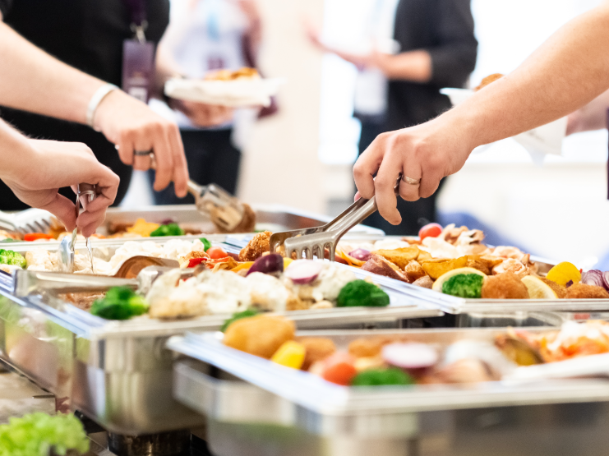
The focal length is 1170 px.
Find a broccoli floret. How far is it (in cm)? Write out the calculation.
Position in the image: (382, 378)
Opposite edges: (352, 380), (411, 376)
Size in pixels = √((411 − 352)² + (380 − 376)²) = 59 px
True size ≈ 4.8 cm
Depth = focal length × true size ÷ size in pixels = 1170 × 4.8 ÷ 59 = 95.2 cm
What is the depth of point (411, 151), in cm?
124.7
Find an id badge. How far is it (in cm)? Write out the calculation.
Position in the image: (138, 68)
Opposite edges: (136, 39), (140, 100)
Size in pixels = √((140 − 136)² + (100 − 39)²) = 61 px
True size ≈ 9.5 cm
Depth = focal length × true size ÷ size in pixels = 1170 × 9.5 ÷ 61 = 182.2 cm
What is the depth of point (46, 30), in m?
1.771
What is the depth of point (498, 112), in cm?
127.9
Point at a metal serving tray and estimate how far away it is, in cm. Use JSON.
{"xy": [110, 350], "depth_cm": 103.7}
